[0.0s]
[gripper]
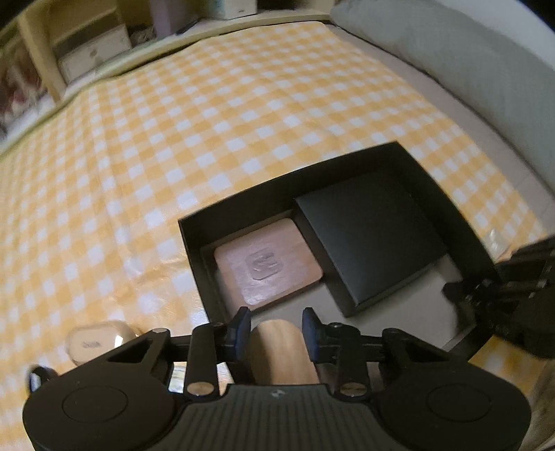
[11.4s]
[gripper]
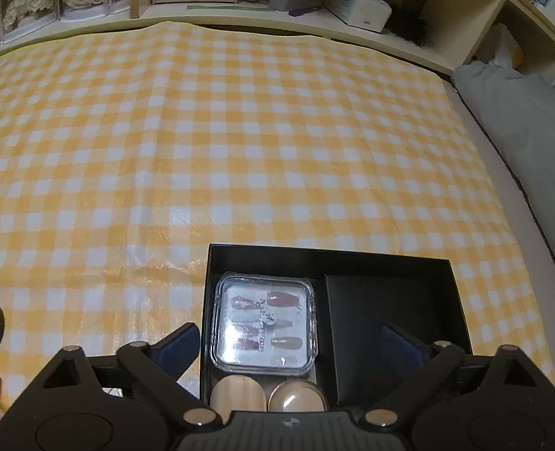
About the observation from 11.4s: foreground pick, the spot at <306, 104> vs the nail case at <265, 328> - The nail case at <265, 328>
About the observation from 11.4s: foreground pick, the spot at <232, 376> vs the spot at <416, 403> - The spot at <416, 403>
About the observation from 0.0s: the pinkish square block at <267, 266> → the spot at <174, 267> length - 9 cm
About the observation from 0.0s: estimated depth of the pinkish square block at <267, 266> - 21 cm
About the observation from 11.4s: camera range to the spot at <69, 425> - 5 cm
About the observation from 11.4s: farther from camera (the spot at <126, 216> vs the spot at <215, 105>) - The spot at <215, 105>
